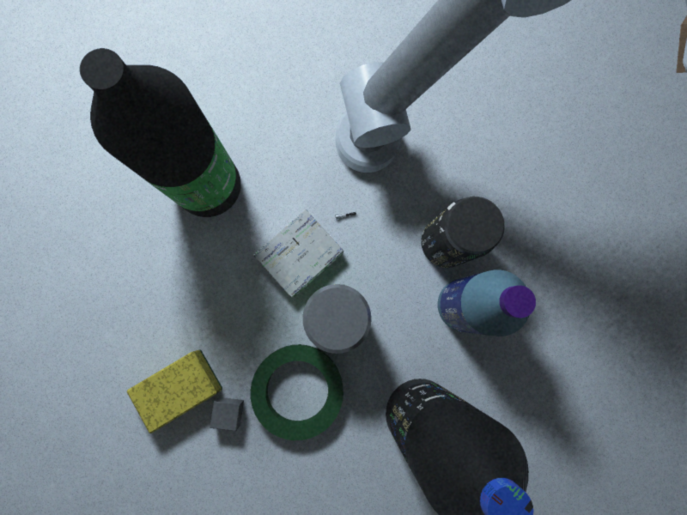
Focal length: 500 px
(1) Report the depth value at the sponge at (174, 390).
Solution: 23.1 in
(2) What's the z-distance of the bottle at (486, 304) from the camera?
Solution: 19.4 in
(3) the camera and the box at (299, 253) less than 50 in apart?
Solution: yes
